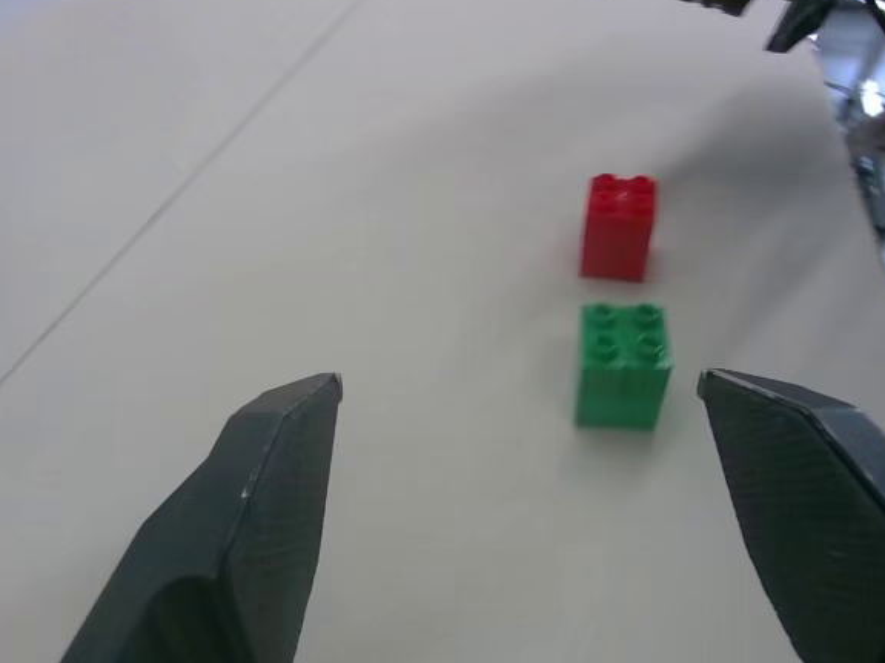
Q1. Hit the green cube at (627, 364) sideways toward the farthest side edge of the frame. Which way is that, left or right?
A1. left

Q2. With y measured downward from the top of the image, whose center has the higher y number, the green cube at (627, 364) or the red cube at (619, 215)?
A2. the green cube

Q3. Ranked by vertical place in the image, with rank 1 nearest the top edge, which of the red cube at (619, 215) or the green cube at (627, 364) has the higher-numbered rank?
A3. the green cube

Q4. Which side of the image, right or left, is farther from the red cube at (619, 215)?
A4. left

